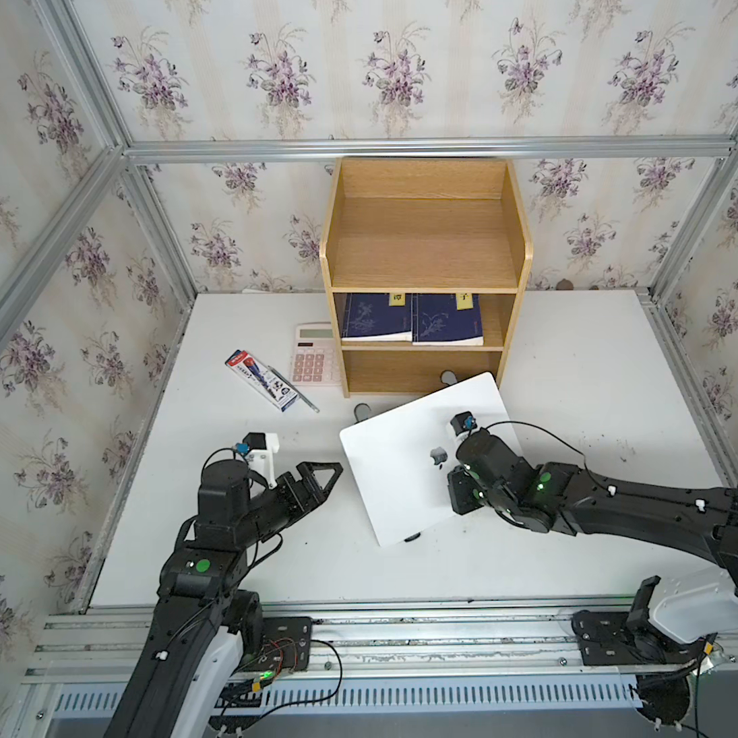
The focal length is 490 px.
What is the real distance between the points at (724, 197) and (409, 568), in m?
0.98
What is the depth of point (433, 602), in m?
0.81
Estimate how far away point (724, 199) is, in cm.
103.9
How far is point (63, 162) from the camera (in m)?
0.82
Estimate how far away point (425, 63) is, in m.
0.88
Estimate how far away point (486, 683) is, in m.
0.72
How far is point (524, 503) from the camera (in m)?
0.62
